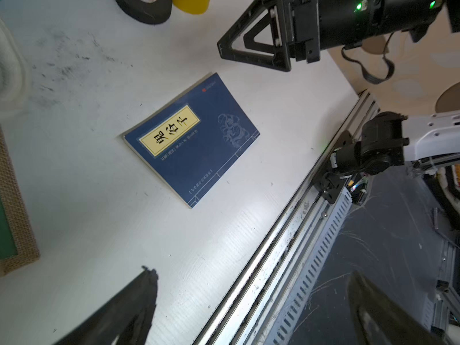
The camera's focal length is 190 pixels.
How far should the hand move laterally to line up with the navy book, in inches?
=> 3.9in to the left
Along the direction of approach, how far does the navy book lie ahead of the tips, in inches?
=> 9.2in
